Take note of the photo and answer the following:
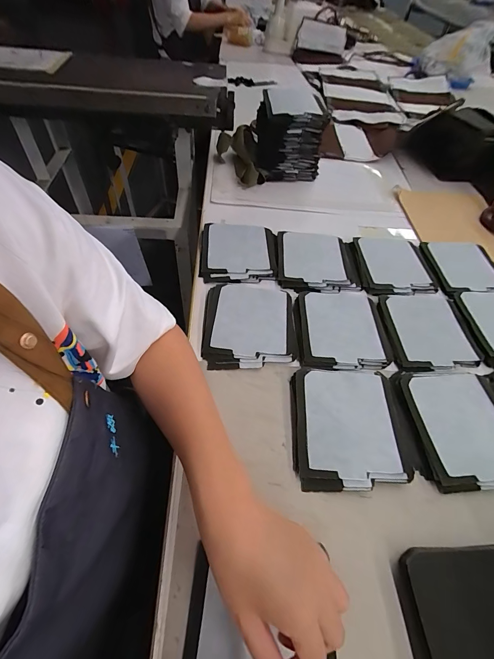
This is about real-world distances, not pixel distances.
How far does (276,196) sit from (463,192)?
1.544ft

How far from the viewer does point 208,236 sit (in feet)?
1.897

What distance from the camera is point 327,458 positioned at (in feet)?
1.181

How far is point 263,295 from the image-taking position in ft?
1.690

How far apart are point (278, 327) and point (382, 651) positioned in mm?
356

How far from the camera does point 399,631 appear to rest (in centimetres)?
28.0

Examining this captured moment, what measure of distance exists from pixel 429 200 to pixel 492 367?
0.475m

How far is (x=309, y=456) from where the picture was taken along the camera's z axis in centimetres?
36.4

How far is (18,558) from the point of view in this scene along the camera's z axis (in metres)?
0.193

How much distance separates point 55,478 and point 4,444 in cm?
4.1

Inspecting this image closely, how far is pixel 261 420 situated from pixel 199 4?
6.301 ft

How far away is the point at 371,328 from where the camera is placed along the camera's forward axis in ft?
1.593

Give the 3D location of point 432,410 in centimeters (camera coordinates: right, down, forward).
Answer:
(24.0, 10.5, 40.6)

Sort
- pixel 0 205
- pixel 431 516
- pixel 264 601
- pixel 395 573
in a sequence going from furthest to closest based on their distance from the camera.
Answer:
pixel 431 516
pixel 395 573
pixel 264 601
pixel 0 205

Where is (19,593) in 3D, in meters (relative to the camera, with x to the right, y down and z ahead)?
(-0.139, 0.160, 0.191)

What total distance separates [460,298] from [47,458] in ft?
2.012

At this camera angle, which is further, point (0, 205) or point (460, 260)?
point (460, 260)

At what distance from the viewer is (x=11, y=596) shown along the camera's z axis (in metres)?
0.188

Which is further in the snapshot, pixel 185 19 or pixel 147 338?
pixel 185 19

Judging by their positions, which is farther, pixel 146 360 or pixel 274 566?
pixel 146 360

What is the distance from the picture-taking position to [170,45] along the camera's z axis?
57.14 inches

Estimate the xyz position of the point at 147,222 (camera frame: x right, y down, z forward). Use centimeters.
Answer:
(-25.1, -26.9, 78.9)

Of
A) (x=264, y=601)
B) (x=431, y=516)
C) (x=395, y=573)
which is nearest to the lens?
(x=264, y=601)
